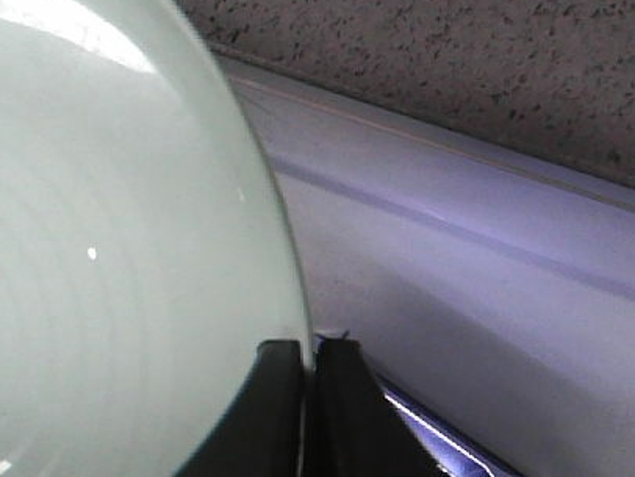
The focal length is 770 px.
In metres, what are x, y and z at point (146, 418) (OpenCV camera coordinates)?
(-0.031, 0.032, 0.140)

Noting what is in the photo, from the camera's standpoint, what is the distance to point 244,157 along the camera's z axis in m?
0.129

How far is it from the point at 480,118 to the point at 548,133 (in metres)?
0.020

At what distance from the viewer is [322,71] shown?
255mm

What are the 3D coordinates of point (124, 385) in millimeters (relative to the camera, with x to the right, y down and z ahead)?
(-35, 27, 141)

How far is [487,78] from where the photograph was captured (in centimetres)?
23.6

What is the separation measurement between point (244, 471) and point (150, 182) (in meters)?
0.070

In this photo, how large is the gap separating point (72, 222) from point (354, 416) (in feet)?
0.244

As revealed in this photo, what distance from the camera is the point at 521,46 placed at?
0.233 meters

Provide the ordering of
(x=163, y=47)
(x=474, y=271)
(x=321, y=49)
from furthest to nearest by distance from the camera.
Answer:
(x=321, y=49) → (x=474, y=271) → (x=163, y=47)

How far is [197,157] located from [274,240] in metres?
0.021

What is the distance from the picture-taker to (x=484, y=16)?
0.238 m

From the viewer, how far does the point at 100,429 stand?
14.3 centimetres

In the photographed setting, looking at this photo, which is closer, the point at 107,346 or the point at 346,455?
the point at 346,455

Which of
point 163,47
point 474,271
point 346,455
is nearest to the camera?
point 346,455

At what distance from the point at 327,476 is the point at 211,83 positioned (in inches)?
2.68

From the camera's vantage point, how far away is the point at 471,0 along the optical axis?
0.790 ft

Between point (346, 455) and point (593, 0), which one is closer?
point (346, 455)

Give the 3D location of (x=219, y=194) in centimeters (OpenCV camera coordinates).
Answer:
(-1.7, -0.8, 13.4)

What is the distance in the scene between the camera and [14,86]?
14.5 centimetres

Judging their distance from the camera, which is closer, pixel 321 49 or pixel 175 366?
pixel 175 366

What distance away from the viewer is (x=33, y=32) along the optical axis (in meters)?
0.143

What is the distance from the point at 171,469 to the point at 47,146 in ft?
0.207
